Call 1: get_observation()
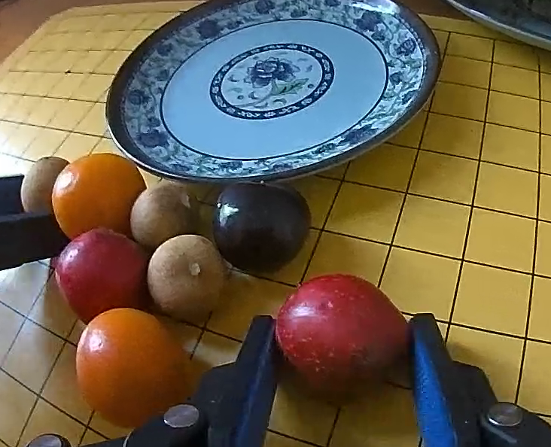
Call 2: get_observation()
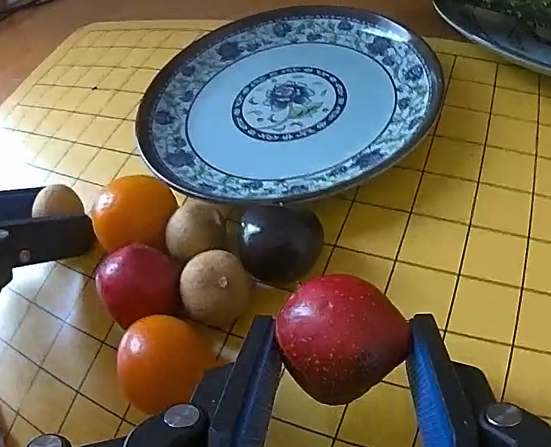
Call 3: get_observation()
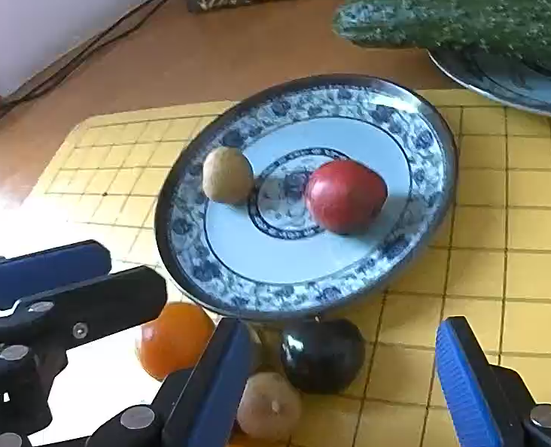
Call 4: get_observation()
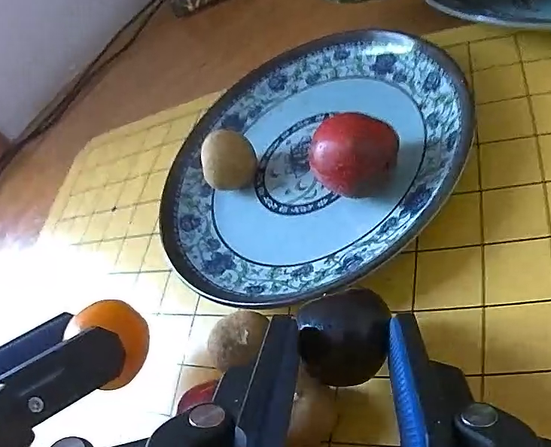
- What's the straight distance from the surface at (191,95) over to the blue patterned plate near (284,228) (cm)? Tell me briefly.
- Estimated: 16.9 cm.
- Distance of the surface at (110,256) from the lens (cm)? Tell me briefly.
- 25.5 cm, roughly.
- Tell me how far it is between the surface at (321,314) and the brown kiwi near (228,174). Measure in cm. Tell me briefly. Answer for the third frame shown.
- Roughly 8.7 cm.
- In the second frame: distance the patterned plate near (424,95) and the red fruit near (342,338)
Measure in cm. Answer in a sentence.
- I get 13.8 cm.
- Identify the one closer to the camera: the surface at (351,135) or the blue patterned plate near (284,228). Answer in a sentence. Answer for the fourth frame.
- I'd say the surface at (351,135).
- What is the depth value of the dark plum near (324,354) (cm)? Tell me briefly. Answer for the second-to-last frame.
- Looks like 15.2 cm.
